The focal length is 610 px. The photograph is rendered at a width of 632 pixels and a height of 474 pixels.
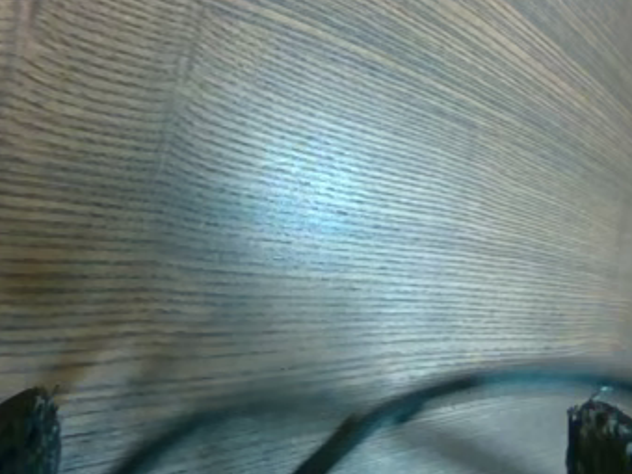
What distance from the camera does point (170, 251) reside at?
148 mm

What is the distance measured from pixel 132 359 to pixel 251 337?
1.44 inches

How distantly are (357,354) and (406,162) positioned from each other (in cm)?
6.8

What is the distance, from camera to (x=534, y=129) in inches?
10.63

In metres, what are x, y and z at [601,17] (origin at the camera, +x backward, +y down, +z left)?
(-0.297, -0.111, -0.144)

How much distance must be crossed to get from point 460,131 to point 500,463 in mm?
184

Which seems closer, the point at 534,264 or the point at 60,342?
the point at 60,342

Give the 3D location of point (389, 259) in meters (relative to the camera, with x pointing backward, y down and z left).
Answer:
(-0.211, 0.008, -0.026)

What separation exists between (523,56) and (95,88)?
187 millimetres

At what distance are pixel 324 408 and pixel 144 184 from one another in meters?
0.102

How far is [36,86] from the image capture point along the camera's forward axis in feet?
0.387

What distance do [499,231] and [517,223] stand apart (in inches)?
0.68

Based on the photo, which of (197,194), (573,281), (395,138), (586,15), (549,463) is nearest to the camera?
(197,194)

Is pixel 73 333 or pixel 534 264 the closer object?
pixel 73 333

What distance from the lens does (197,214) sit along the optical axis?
0.151 metres

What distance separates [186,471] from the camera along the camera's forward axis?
0.543ft

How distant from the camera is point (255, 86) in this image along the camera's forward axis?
15.6 cm

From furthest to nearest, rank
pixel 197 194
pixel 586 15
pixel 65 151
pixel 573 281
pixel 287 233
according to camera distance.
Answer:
pixel 573 281, pixel 586 15, pixel 287 233, pixel 197 194, pixel 65 151

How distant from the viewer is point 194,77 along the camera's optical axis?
0.467 ft

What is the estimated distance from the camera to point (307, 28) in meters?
0.164

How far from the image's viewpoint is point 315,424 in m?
0.201

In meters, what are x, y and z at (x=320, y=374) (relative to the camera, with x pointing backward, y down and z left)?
(-0.197, 0.044, -0.002)

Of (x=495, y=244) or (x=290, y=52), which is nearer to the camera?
(x=290, y=52)
